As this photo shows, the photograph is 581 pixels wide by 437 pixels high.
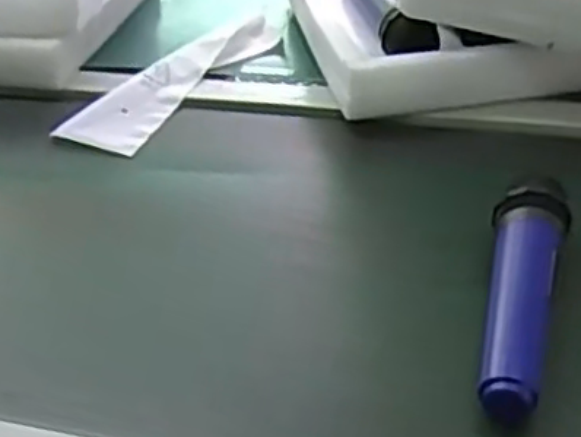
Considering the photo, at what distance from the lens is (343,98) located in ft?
2.506

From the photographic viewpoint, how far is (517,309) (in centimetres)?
53.7

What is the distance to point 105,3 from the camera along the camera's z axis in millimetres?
908

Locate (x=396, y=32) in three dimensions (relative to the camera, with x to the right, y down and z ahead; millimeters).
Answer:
(89, -158, 784)

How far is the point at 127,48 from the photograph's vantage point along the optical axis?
101.7 centimetres

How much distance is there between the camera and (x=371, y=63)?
75.5cm

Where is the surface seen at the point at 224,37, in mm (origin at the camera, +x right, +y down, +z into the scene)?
(-69, -178, 879)

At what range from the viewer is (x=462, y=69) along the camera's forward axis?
0.759 meters

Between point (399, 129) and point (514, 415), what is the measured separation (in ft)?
1.118

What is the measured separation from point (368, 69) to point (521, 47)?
0.124 metres

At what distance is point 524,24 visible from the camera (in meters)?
0.741

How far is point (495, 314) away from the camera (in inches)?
21.04

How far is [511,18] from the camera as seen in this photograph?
0.741 metres

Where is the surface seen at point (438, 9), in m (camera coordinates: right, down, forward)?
(0.120, -0.171, 0.757)

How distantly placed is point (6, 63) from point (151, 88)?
0.171 metres
